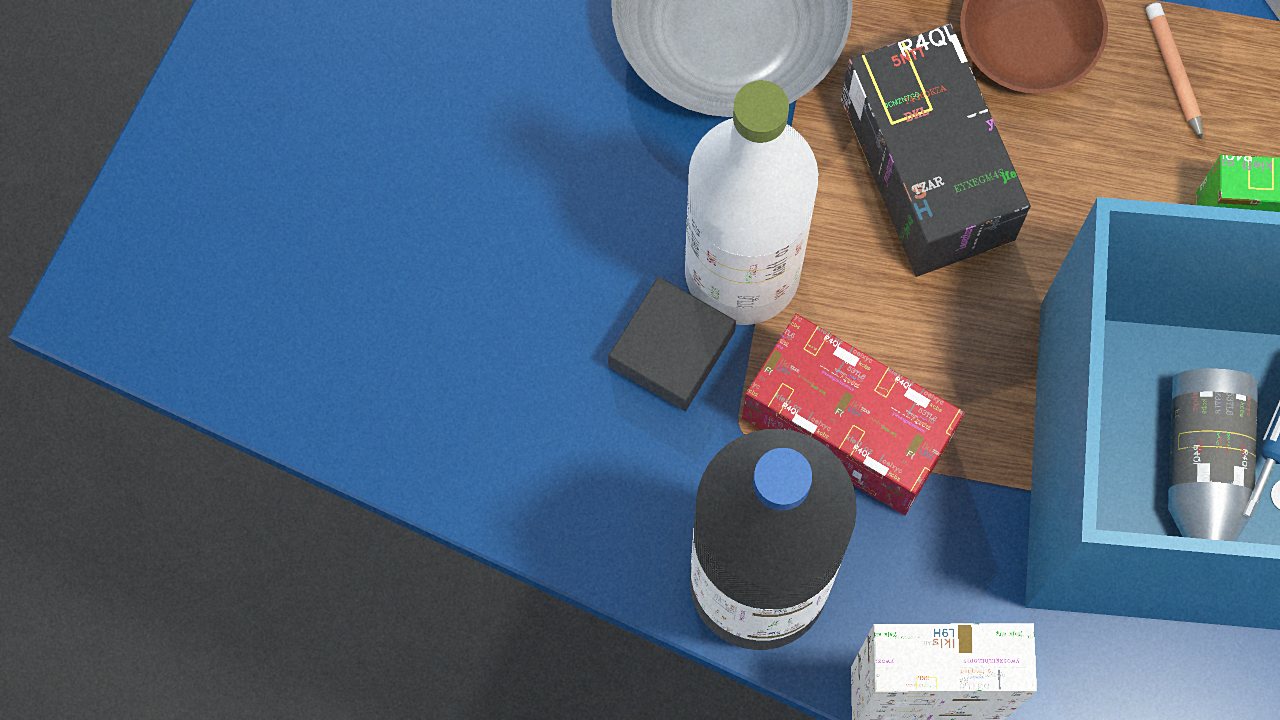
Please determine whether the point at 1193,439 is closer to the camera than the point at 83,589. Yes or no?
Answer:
Yes.
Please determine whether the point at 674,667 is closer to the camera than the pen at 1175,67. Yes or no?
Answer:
No.
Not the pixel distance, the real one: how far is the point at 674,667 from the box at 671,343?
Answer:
Roughly 0.75 m.
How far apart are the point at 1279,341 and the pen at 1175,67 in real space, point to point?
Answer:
Best guess: 0.20 m.
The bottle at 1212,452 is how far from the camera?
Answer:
About 1.57 m from the camera.
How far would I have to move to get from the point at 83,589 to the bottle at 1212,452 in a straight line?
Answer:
That's roughly 1.17 m.
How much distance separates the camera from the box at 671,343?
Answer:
Its depth is about 1.62 m.
